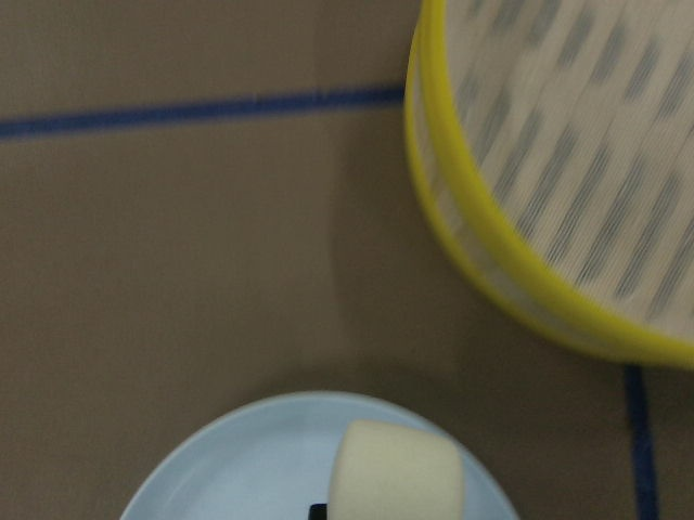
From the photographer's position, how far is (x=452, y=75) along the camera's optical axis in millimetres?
219

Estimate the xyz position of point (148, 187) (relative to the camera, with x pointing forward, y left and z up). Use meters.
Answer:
(0.250, 0.099, 0.037)

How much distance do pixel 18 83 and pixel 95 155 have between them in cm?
5.7

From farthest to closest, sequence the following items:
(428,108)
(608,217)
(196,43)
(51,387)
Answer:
(196,43)
(51,387)
(608,217)
(428,108)

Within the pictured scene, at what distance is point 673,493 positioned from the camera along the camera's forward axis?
0.230 meters

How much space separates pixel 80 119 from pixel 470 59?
0.634 feet

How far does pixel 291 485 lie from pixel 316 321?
2.95 inches

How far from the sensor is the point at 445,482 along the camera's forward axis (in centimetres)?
11.6

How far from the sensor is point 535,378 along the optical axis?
238 millimetres

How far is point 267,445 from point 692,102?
0.801 feet

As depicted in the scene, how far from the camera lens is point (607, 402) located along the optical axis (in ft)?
0.774

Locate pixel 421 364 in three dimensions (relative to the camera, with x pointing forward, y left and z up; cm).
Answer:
(23.9, -3.5, -4.8)

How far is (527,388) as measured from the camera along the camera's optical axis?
23.7 centimetres

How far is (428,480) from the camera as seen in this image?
0.377ft

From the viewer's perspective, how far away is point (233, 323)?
242 millimetres

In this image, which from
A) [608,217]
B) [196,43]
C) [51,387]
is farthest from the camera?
[196,43]

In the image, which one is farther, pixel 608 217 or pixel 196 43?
pixel 196 43

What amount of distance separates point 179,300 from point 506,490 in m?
0.177

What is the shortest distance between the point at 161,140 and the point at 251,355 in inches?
4.62

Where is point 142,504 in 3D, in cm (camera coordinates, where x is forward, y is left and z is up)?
(21.5, 8.8, -10.3)

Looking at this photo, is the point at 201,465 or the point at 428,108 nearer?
the point at 428,108

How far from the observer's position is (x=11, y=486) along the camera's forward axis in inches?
9.16
